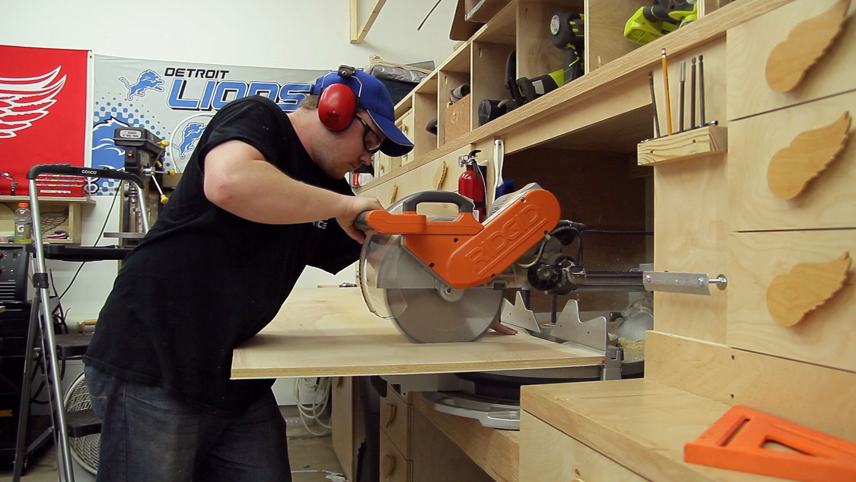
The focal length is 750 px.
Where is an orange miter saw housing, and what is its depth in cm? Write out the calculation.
Pixel: (467, 235)
Edge pixels: (358, 226), (555, 226)
Apparent size = 555 - 358 = 197 px
True size ~ 42.3 cm
Distance from the camera = focal length * true size / apparent size = 750 * 42.3 / 197 = 161.0 cm
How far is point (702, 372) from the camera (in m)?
1.312
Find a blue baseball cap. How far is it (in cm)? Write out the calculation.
Pixel: (373, 105)
Edge pixels: (335, 72), (412, 149)
Apparent size = sqrt((412 - 335)**2 + (149 - 72)**2) = 109 px
True size ~ 25.5 cm
Distance from the camera = focal length * true size / apparent size = 750 * 25.5 / 109 = 175.5 cm
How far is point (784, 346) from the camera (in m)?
1.166
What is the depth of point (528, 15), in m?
2.219
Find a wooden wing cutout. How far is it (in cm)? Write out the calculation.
Pixel: (805, 158)
Edge pixels: (770, 189), (850, 118)
Apparent size = sqrt((850 - 770)**2 + (189 - 118)**2) = 107 px
True size ~ 16.1 cm
Distance from the camera = focal length * true size / apparent size = 750 * 16.1 / 107 = 112.9 cm
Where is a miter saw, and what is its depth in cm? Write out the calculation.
Pixel: (483, 263)
Edge pixels: (360, 263), (722, 276)
Apparent size = sqrt((722 - 360)**2 + (276 - 263)**2) = 362 px
True size ~ 79.4 cm
Distance from the camera = focal length * true size / apparent size = 750 * 79.4 / 362 = 164.5 cm
